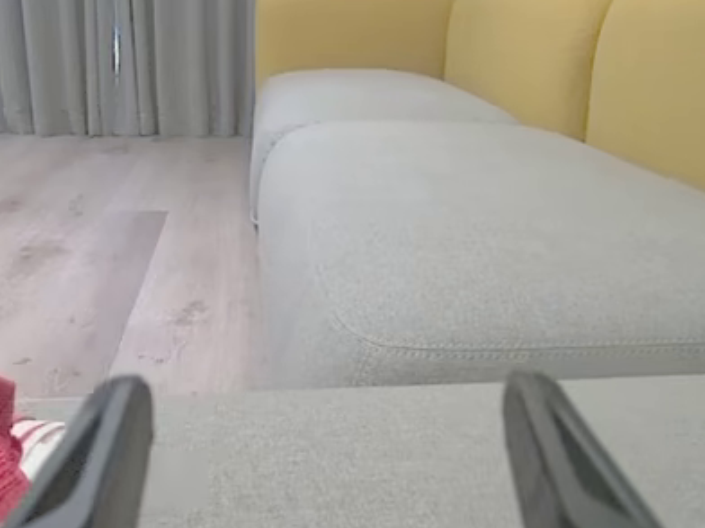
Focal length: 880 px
Need depth of pixel (45, 128) from the camera. Measure in m. Answer in JSON.
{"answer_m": 3.67}
Say the depth of pixel (394, 232). Measure in m. Answer in JSON.
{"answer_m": 0.86}
Can you tell how far pixel (276, 453) is from the camera, in m? Answer in JSON.
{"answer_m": 0.39}
